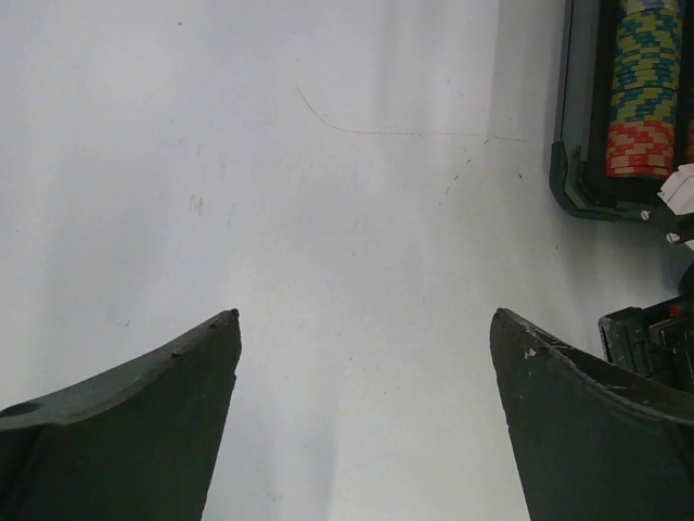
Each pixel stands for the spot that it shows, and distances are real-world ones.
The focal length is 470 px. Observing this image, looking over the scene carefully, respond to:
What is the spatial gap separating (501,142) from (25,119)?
328mm

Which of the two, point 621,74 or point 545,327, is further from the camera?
point 545,327

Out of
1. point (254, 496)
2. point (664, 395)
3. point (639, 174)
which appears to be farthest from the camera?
point (254, 496)

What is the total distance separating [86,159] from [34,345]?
13.0 cm

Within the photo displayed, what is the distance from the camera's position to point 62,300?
0.320m

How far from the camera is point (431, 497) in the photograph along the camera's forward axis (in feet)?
1.044

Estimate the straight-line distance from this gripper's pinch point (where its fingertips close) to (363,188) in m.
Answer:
0.190

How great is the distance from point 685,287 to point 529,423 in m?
0.275

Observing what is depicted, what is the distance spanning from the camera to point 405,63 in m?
0.330

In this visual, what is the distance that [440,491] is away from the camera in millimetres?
319

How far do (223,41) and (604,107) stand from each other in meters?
0.256

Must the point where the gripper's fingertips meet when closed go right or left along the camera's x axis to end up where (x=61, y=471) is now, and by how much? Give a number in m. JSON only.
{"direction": "left", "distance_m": 0.044}

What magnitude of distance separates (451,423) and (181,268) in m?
0.214

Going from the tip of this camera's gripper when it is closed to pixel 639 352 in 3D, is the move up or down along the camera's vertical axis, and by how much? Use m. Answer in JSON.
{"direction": "down", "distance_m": 0.028}

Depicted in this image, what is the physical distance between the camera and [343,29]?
330mm

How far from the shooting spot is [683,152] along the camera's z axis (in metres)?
0.280

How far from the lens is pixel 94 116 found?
325 millimetres

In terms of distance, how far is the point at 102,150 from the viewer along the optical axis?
324 mm

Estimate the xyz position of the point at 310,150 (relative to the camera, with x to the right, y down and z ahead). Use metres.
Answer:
(-0.025, -0.077, 0.326)

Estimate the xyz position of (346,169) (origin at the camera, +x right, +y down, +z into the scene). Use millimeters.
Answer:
(0, -63, 326)

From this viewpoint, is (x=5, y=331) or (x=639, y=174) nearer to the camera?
(x=639, y=174)

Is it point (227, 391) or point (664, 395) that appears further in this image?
point (227, 391)

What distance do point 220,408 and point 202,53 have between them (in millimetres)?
278

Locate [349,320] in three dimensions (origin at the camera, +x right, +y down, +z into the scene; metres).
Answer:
(0.002, 0.041, 0.322)

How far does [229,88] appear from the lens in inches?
12.86

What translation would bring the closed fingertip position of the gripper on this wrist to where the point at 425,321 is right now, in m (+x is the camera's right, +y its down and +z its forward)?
(0.049, 0.023, 0.174)

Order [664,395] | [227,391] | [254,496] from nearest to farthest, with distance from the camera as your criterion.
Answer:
[664,395] → [227,391] → [254,496]
